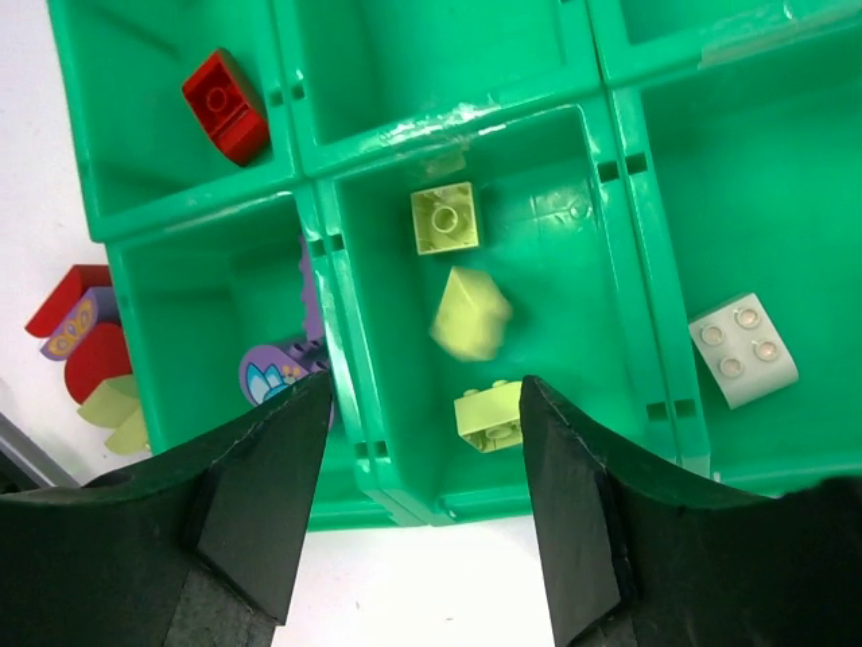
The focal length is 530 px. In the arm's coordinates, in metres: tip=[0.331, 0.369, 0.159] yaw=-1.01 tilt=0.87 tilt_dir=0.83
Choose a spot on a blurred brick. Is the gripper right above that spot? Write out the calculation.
Blurred brick: at (472, 313)
Where the gripper would land: (514, 344)
Error right in the image ≈ -0.013 m
Error up in the image ≈ 0.017 m
Image right, in the arm's axes = (cos(yaw), sin(yaw)) = (cos(-1.01), sin(-1.01)) = (0.532, -0.847)
Image up, in the arm's axes = (-sin(yaw), cos(yaw)) = (0.847, 0.532)
Move = error right * image right + error up * image up = -0.013 * (0.532, -0.847) + 0.017 * (0.847, 0.532) = (0.007, 0.020) m
New position = tip + move = (0.331, 0.369) + (0.007, 0.020) = (0.338, 0.389) m
Distance to move = sqrt(0.007^2 + 0.020^2) = 0.021 m
Lined up (within 0.02 m)? 0.021 >= 0.02, so no
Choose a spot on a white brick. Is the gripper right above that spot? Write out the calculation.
White brick: at (738, 348)
Where the gripper would land: (514, 344)
Error right in the image ≈ 0.103 m
Error up in the image ≈ 0.003 m
Image right, in the arm's axes = (cos(yaw), sin(yaw)) = (cos(-1.01), sin(-1.01)) = (0.532, -0.847)
Image up, in the arm's axes = (-sin(yaw), cos(yaw)) = (0.847, 0.532)
Move = error right * image right + error up * image up = 0.103 * (0.532, -0.847) + 0.003 * (0.847, 0.532) = (0.057, -0.086) m
New position = tip + move = (0.331, 0.369) + (0.057, -0.086) = (0.388, 0.283) m
Distance to move = sqrt(0.057^2 + (-0.086)^2) = 0.103 m
Lined up (within 0.02 m)? 0.103 >= 0.02, so no
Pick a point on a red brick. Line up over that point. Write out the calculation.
Red brick: at (225, 104)
Where the gripper would land: (514, 344)
Error right in the image ≈ -0.154 m
Error up in the image ≈ 0.132 m
Image right, in the arm's axes = (cos(yaw), sin(yaw)) = (cos(-1.01), sin(-1.01)) = (0.532, -0.847)
Image up, in the arm's axes = (-sin(yaw), cos(yaw)) = (0.847, 0.532)
Move = error right * image right + error up * image up = -0.154 * (0.532, -0.847) + 0.132 * (0.847, 0.532) = (0.030, 0.201) m
New position = tip + move = (0.331, 0.369) + (0.030, 0.201) = (0.361, 0.570) m
Distance to move = sqrt(0.030^2 + 0.201^2) = 0.203 m
Already lined up (within 0.02 m)? 0.203 >= 0.02, so no
